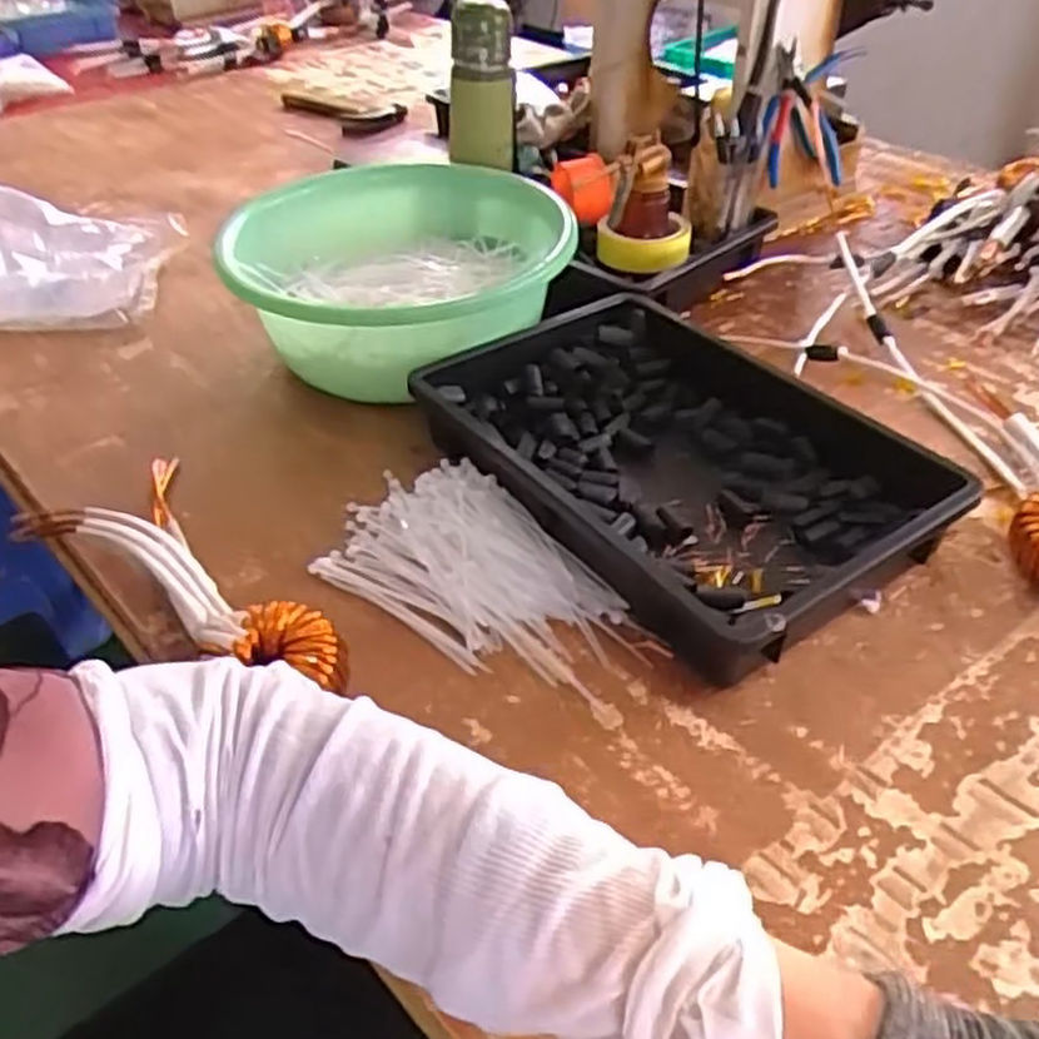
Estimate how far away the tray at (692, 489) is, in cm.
70.7
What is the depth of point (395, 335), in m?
0.80
